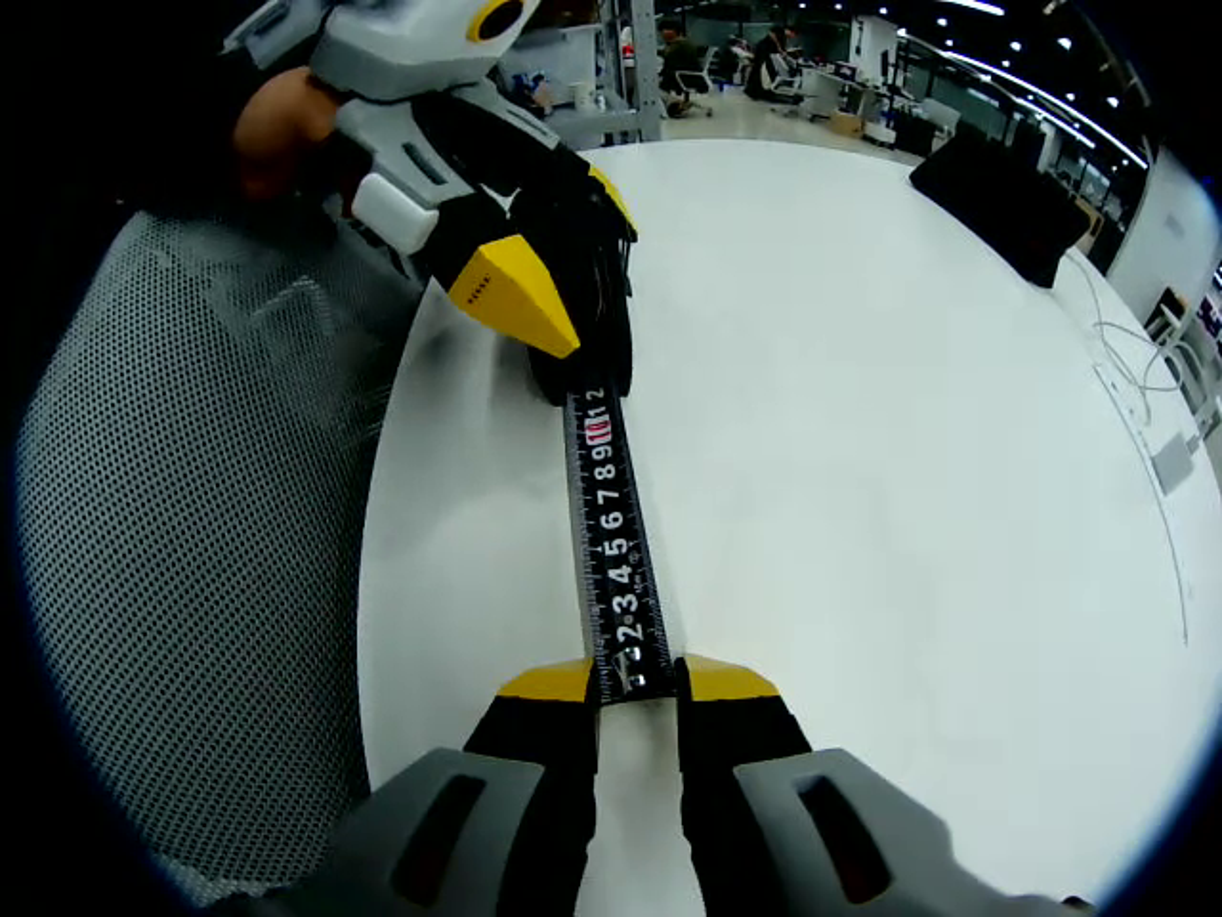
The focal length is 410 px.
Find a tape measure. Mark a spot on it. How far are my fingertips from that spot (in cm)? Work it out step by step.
Where the fingertips would meet: pixel (638, 655), depth ≈ 12.5 cm
Tape measure: pixel (625, 629), depth ≈ 12.0 cm
Forward = object depth − fingertip depth = 12.0 − 12.5 = -0.5 cm
Right of the fingertips ≈ -0.4 cm
Down from the fingertips ≈ -1.2 cm
Distance = √(forward² + right² + down²) = √((-0.5)² + (-0.4)² + (-1.2)²) = 1.4 cm
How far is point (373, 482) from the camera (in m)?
0.172
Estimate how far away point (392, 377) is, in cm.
23.0
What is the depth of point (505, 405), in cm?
18.6
